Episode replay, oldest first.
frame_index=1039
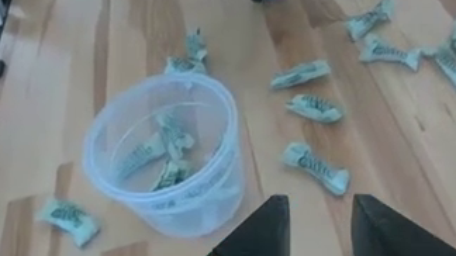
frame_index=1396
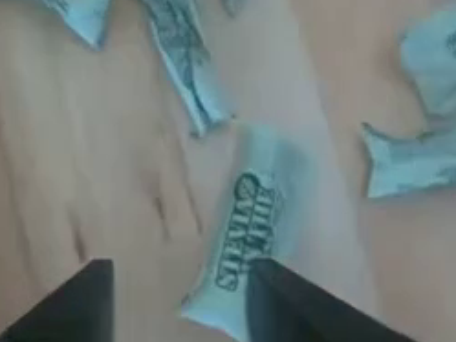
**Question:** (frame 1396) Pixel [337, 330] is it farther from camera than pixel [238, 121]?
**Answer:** No

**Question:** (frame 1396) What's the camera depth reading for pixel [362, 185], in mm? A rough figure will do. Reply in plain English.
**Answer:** Roughly 185 mm.

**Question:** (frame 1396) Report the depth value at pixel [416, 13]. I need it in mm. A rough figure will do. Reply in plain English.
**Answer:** Depth: 192 mm.

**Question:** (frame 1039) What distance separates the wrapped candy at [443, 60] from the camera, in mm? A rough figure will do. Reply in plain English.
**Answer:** That's 384 mm.

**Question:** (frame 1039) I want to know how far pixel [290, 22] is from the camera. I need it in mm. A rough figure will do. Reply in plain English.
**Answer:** Close to 483 mm.

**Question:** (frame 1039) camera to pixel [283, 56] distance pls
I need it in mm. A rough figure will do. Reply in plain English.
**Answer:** Depth: 452 mm.

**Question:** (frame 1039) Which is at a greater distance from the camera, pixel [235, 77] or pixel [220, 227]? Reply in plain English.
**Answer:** I think pixel [235, 77].

